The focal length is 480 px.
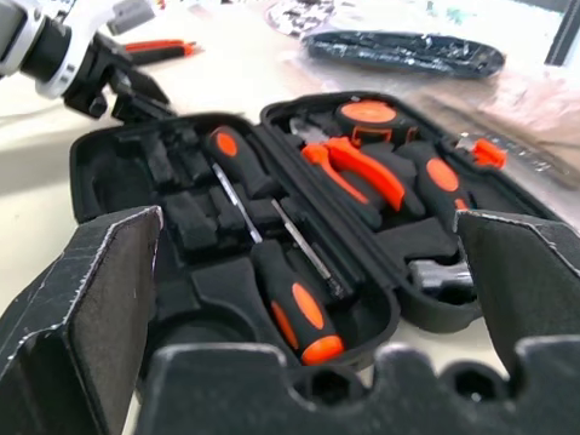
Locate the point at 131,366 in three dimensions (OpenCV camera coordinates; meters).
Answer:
(-0.026, 0.025, 0.079)

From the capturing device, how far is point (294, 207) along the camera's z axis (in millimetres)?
310

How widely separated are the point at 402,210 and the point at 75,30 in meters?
0.267

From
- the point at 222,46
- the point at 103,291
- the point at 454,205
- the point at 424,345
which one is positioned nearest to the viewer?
the point at 103,291

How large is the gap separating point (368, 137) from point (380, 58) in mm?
195

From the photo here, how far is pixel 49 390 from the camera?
61 millimetres

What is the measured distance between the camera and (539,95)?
0.481 metres

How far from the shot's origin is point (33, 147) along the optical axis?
1.227ft

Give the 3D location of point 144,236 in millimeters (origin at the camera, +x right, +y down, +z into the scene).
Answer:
(-29, 4, 94)

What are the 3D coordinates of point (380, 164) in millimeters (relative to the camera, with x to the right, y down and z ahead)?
(66, -39, 345)

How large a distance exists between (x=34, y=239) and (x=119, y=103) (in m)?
0.136

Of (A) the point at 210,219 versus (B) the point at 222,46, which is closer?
(A) the point at 210,219

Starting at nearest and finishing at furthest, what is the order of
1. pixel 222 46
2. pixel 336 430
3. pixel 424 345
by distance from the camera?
pixel 336 430, pixel 424 345, pixel 222 46

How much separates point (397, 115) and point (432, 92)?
4.53 inches

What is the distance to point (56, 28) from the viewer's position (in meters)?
0.332

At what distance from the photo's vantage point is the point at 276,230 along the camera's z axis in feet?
0.987

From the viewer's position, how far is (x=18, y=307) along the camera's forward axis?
6.3cm

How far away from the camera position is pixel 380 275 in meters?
0.262

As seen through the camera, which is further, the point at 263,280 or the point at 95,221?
the point at 263,280

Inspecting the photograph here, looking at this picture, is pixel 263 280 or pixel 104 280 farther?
pixel 263 280

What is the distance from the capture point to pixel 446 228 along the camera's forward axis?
0.302 meters

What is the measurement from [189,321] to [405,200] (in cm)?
16.1

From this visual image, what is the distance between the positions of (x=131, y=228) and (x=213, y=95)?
417 mm
